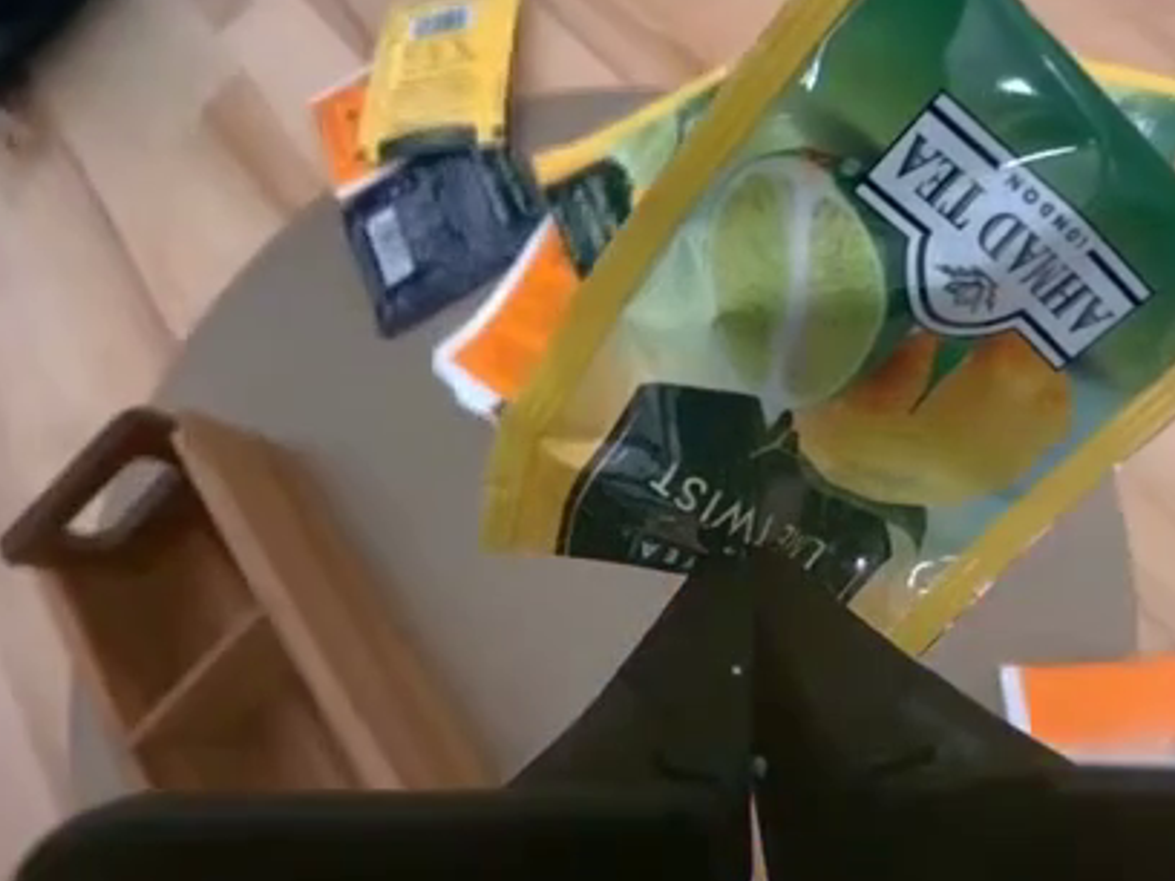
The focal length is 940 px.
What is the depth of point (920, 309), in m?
0.09
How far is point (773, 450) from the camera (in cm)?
9.5
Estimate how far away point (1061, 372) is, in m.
0.10
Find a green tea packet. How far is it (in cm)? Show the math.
Position in the image: (923, 292)
Endpoints: (607, 560), (1104, 93)
Apparent size = sqrt((1104 - 607)^2 + (560 - 93)^2) = 682 px
Physical size: about 6.6 cm
Distance from the camera = focal length * physical size / apparent size = 940 * 6.6 / 682 = 9.1 cm
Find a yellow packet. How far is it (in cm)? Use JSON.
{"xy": [447, 38], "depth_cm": 36.7}
